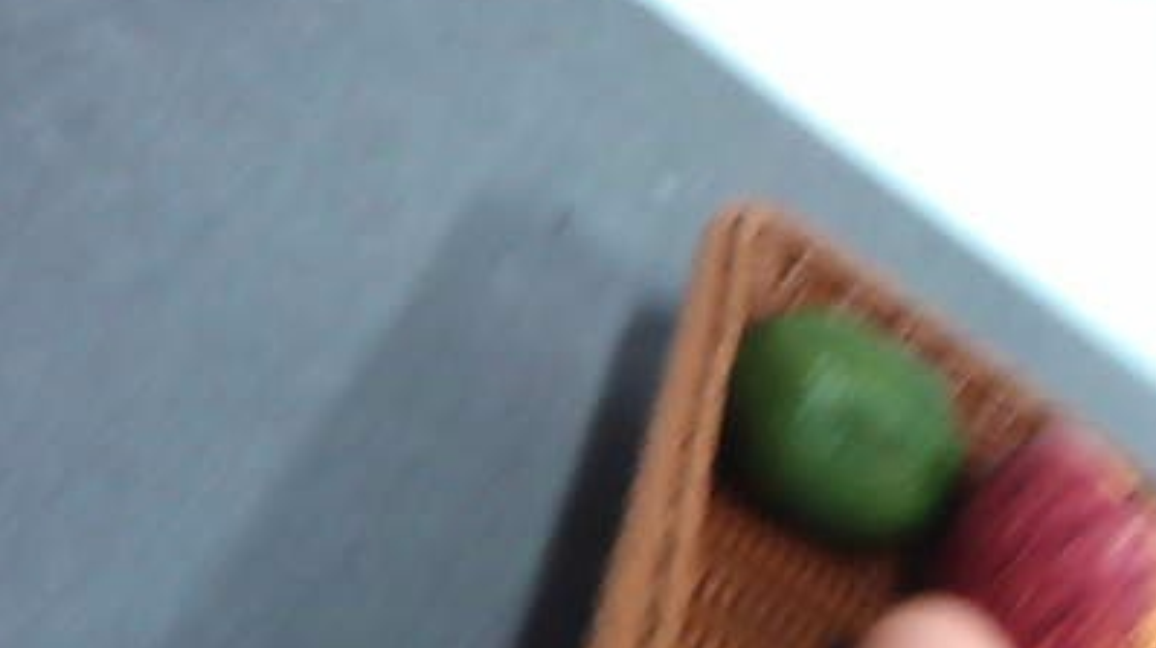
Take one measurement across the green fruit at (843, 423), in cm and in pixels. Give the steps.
True size: about 6.0 cm
Edges: (790, 522), (893, 334)
Size in pixels = sqrt((893 - 790)^2 + (522 - 334)^2) = 214 px
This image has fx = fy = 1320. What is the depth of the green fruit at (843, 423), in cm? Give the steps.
Depth = focal length * true size / size in pixels = 1320 * 6.0 / 214 = 37.0 cm
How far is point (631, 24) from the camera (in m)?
0.594
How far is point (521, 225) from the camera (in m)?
0.405
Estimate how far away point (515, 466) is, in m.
0.321
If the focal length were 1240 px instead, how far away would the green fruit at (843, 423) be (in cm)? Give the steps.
Depth = focal length * true size / size in pixels = 1240 * 6.0 / 214 = 34.8 cm
